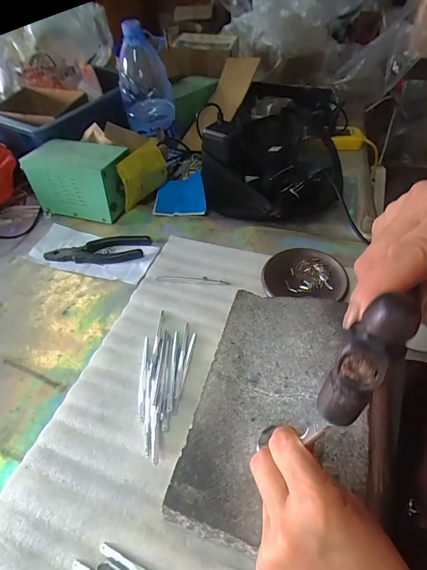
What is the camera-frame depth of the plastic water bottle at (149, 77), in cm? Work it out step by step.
Edges: (126, 19), (155, 135)
Physical size across the view ≈ 23.2 cm
Size in the image = √((155 − 126)² + (135 − 19)²) = 120 px
Focal length ≈ 330 px
Depth = focal length × physical size ÷ size in the image = 330 × 23.2 ÷ 120 = 63.8 cm
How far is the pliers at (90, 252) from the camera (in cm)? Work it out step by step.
Edges: (43, 256), (151, 245)
Physical size across the view ≈ 17.6 cm
Size in the image = √((151 − 43)² + (256 − 245)²) = 109 px
Depth = focal length × physical size ÷ size in the image = 330 × 17.6 ÷ 109 = 53.3 cm
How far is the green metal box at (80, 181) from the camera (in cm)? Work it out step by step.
Edges: (20, 158), (123, 158)
Physical size across the view ≈ 18.6 cm
Size in the image = 123 − 20 = 103 px
Depth = focal length × physical size ÷ size in the image = 330 × 18.6 ÷ 103 = 59.6 cm
